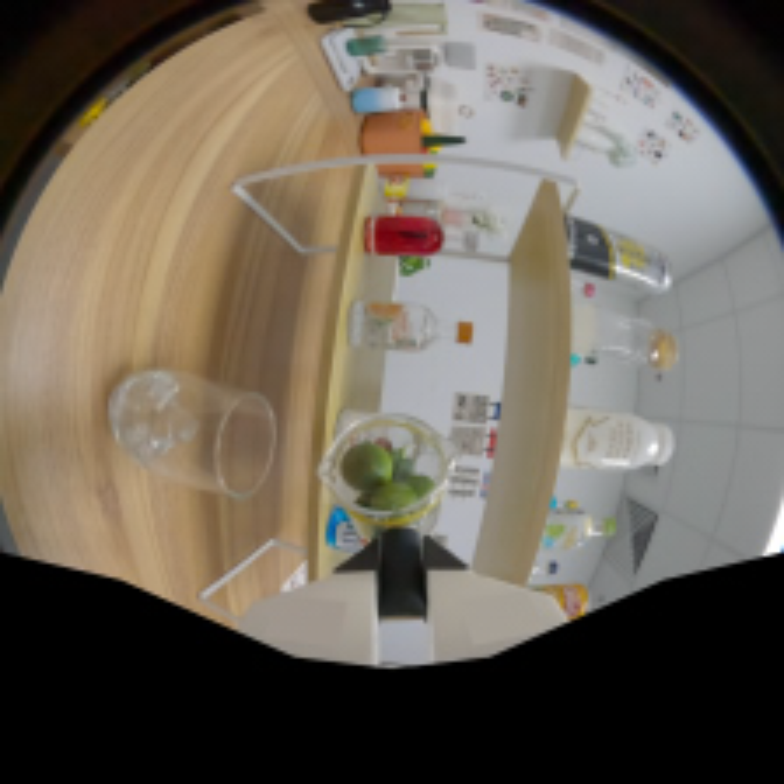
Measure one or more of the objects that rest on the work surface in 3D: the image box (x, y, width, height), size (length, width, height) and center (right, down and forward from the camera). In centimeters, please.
1. clear glass cup: [108, 371, 168, 129], [6.6, 6.3, 13.7], [-14.8, 2.2, 16.5] cm

